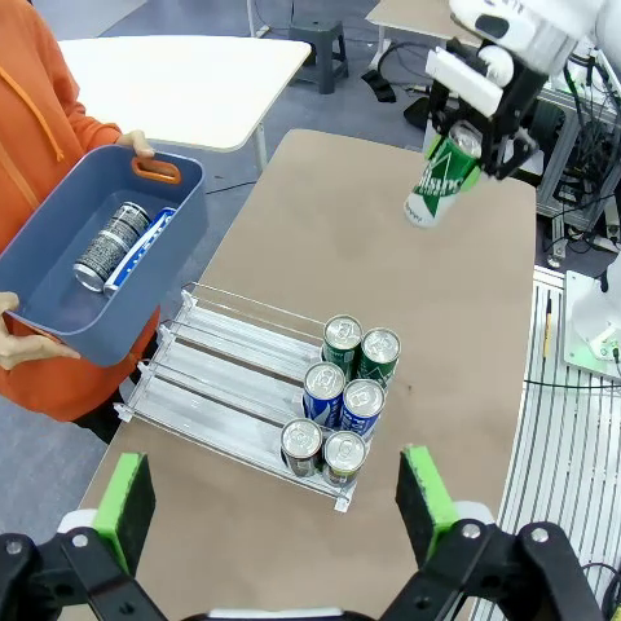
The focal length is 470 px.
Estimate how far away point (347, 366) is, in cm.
63.3
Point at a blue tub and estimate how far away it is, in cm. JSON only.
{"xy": [100, 326], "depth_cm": 47.1}
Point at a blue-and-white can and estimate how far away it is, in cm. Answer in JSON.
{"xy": [365, 397], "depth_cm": 55.6}
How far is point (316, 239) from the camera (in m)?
0.875
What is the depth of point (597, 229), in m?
1.929
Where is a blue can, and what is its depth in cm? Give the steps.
Pixel: (324, 382)
Edge pixels: (304, 392), (341, 397)
Apparent span = √((341 − 304)² + (397 − 392)²) = 37 px
Real span ≈ 4.6 cm
Depth = focal length × real span / apparent span = 470 × 4.6 / 37 = 58.4 cm
